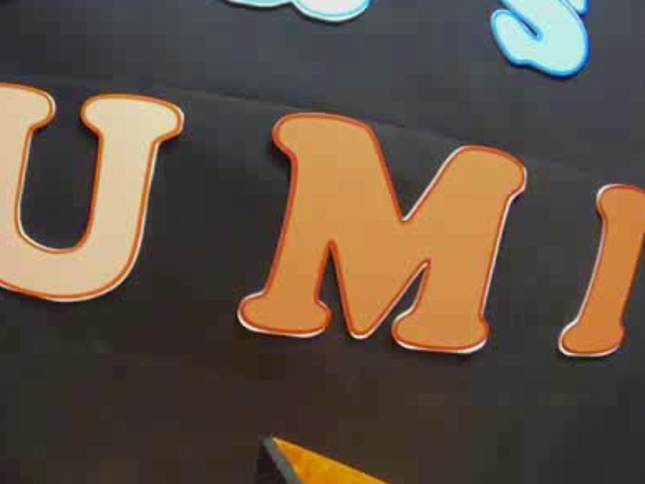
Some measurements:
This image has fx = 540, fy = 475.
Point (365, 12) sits 26.5 in from the camera.
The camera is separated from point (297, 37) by 26.3 in.
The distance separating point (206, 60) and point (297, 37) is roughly 5.1 in.
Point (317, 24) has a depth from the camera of 26.3 in.
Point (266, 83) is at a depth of 26.4 in.
